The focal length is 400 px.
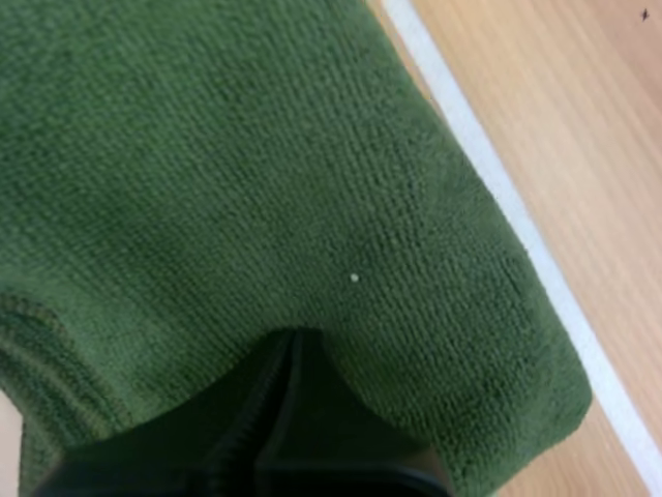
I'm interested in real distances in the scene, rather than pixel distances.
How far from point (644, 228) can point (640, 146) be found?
35mm

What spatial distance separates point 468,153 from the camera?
0.163 m

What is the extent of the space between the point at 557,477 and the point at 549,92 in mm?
156

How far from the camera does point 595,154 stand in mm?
169

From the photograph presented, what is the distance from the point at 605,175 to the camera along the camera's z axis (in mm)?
169

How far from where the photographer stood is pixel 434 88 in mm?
164

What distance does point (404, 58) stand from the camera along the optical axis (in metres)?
0.164

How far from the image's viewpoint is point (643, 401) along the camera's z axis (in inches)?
6.35

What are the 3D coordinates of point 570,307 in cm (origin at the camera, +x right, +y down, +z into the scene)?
(9.4, 2.5, 16.2)

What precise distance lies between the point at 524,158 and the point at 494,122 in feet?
0.064

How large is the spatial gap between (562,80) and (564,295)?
92 mm

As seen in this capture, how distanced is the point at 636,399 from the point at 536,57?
14.7 centimetres

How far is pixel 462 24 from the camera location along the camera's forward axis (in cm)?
16.8

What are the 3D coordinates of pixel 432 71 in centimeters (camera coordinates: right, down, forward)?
(3.9, -7.2, 16.5)

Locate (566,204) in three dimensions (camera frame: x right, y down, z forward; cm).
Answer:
(9.5, -1.7, 16.6)

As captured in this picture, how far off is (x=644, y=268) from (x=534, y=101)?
84 millimetres

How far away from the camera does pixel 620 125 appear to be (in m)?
0.171

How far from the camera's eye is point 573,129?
169mm
